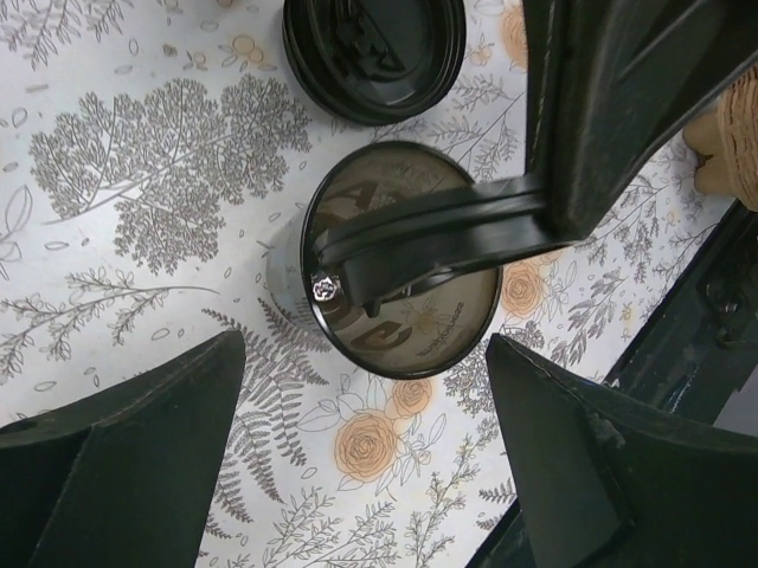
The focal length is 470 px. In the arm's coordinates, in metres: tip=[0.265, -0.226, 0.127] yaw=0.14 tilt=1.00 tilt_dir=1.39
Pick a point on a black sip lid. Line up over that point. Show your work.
Black sip lid: pixel (374, 53)
Going straight down, the gripper lands at: (278, 330)
Gap right in the picture ≈ 0.036 m
Gap up in the picture ≈ 0.139 m
Picture right, in the arm's axes = (cos(yaw), sin(yaw)) = (cos(0.14), sin(0.14)) = (0.990, 0.140)
Picture up, in the arm's axes = (-sin(yaw), cos(yaw)) = (-0.140, 0.990)
Move = gap right * picture right + gap up * picture up = 0.036 * (0.990, 0.140) + 0.139 * (-0.140, 0.990) = (0.016, 0.143) m
Goal = tip + move = (0.265, -0.226) + (0.016, 0.143) = (0.281, -0.083) m
Length of the move = sqrt(0.016^2 + 0.143^2) = 0.144 m
Already lined up (within 0.02 m)? 0.144 >= 0.02, so no
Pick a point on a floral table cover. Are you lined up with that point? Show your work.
Floral table cover: pixel (132, 178)
Going straight down, the gripper lands at: (278, 330)
Gap right in the picture ≈ -0.073 m
Gap up in the picture ≈ 0.073 m
Picture right, in the arm's axes = (cos(yaw), sin(yaw)) = (cos(0.14), sin(0.14)) = (0.990, 0.140)
Picture up, in the arm's axes = (-sin(yaw), cos(yaw)) = (-0.140, 0.990)
Move = gap right * picture right + gap up * picture up = -0.073 * (0.990, 0.140) + 0.073 * (-0.140, 0.990) = (-0.082, 0.062) m
Goal = tip + move = (0.265, -0.226) + (-0.082, 0.062) = (0.183, -0.164) m
Length of the move = sqrt((-0.082)^2 + 0.062^2) = 0.103 m
Lined up (within 0.02 m)? 0.103 >= 0.02, so no
